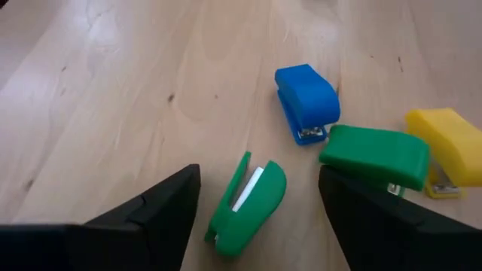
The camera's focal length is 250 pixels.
[request] From the wrist cam's point of view, where is the blue stapler located at (306, 94) relative to the gripper's aim, horizontally and vertically?
[reply] right 1.6 cm / up 3.7 cm
[request] On which side, left or right, of the fingers is the small yellow stapler located at (453, 138)?
[reply] right
